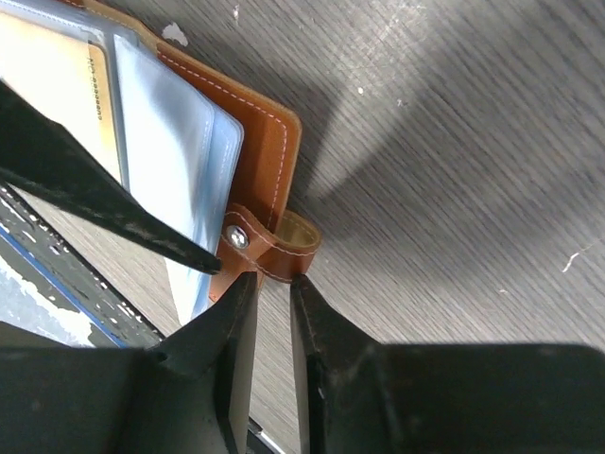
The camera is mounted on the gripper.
- i need the depth for point (388, 264)
Tell me briefly.
- 15.1 cm.
- Pick the farther one: point (530, 71) or the tan card at (59, 80). Answer in a sentence.
- The farther one is the tan card at (59, 80).
- Would you say point (406, 82) is behind point (454, 249), depth-wise, from the camera's view?
- Nope
- Tell me the distance from the viewpoint to point (58, 21). Tell me briefly.
- Maybe 13.4 cm.
- Could you estimate how far point (503, 292) is from the camera? Tell me briefly.
- Close to 13.5 cm.
